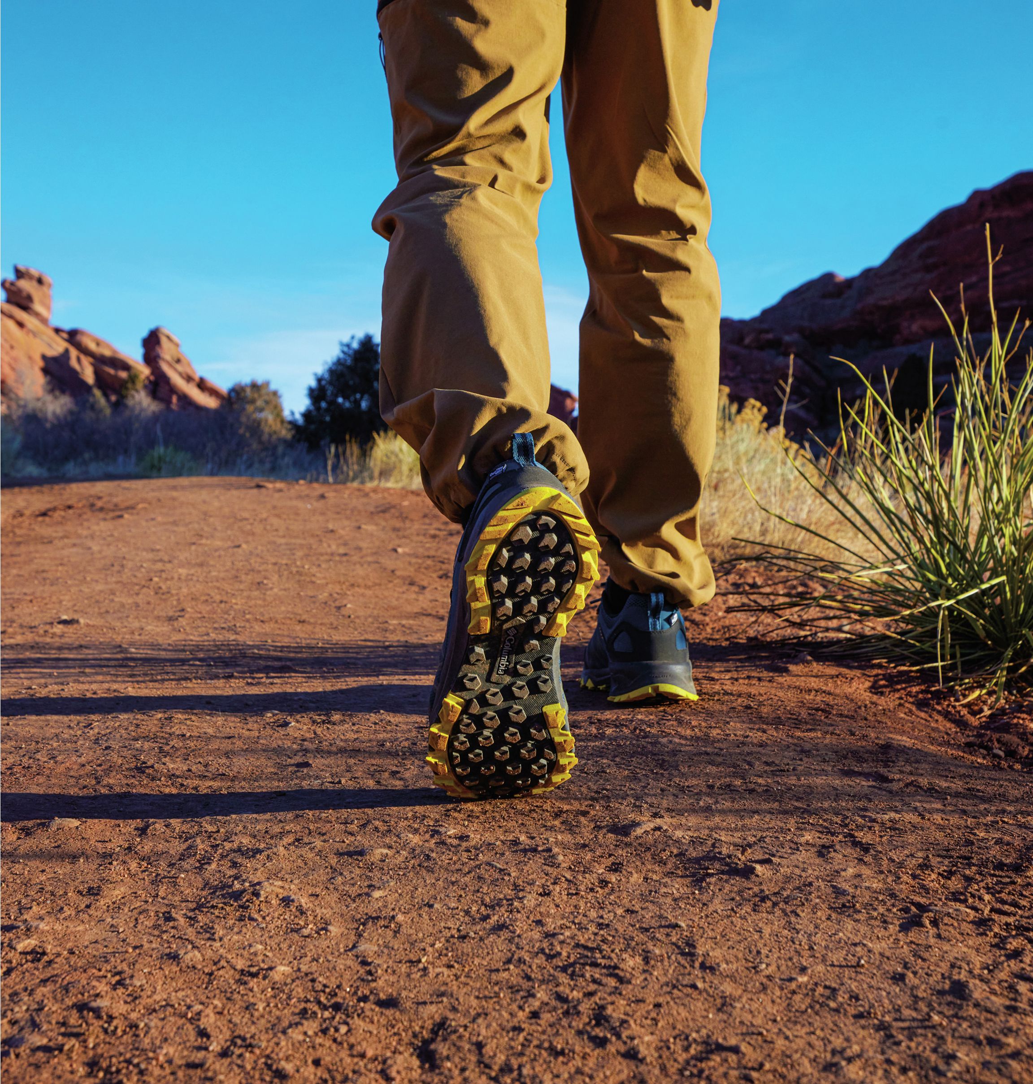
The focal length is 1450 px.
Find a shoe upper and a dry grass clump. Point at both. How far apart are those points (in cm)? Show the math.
Shoe upper: pixel (636, 631), depth: about 136.6 cm
Dry grass clump: pixel (924, 527), depth: about 166.1 cm
Offset across the image: about 36.8 cm
Depth offset = 166.1 - 136.6 = 29.5 cm
Total distance = sqrt(offset across the image^2 + depth offset^2) = sqrt(36.8^2 + 29.5^2) = 47.2 cm
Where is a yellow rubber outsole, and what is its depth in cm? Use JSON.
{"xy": [551, 629], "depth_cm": 107.0}
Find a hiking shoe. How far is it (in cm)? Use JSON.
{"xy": [512, 634], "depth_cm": 106.5}
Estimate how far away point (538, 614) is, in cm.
106.1
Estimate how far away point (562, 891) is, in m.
0.980
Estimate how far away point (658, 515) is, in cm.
137.2
